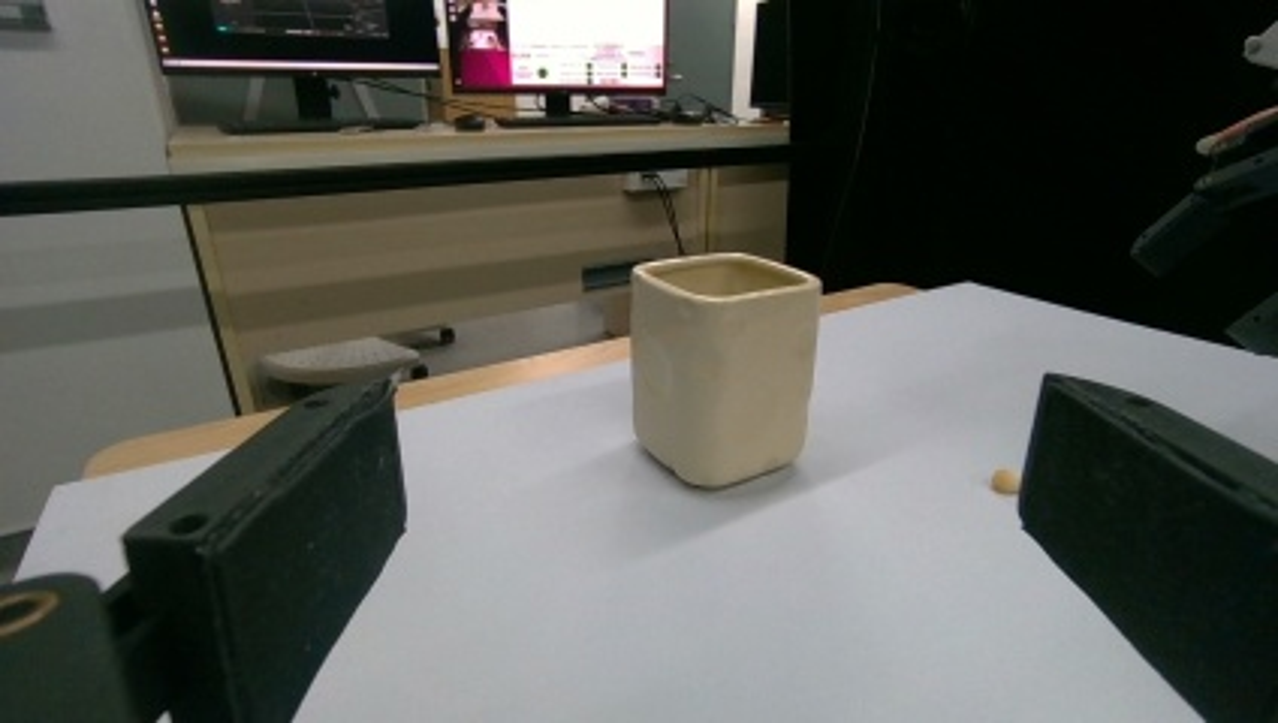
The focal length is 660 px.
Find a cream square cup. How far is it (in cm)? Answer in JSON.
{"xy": [724, 308], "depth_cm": 30.9}
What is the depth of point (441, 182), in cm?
109.7
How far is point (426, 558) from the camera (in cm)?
30.1
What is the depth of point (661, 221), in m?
1.71
